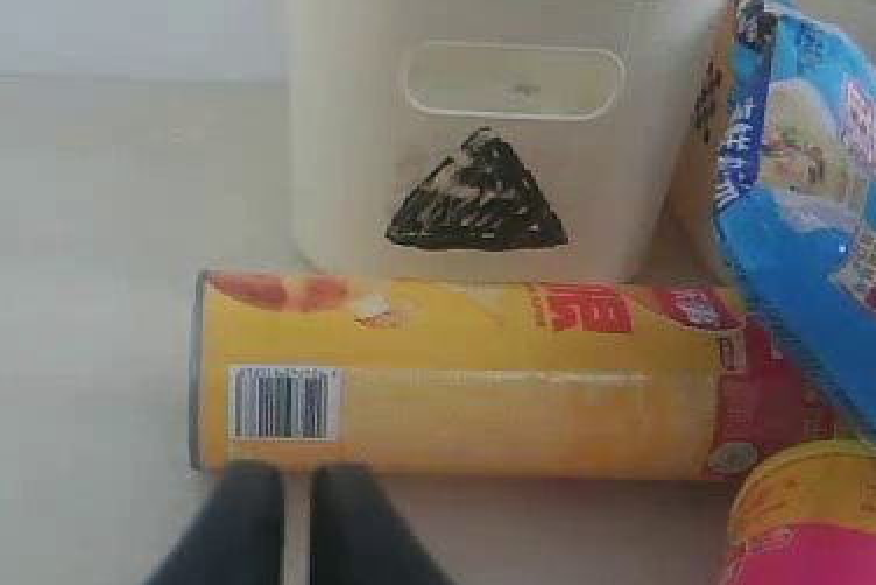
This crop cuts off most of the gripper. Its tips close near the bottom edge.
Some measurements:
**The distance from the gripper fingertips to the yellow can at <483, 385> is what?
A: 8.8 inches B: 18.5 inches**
A

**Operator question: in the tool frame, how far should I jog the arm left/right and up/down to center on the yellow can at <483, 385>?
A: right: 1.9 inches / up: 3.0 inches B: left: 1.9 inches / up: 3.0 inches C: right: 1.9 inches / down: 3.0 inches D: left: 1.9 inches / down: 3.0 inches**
C

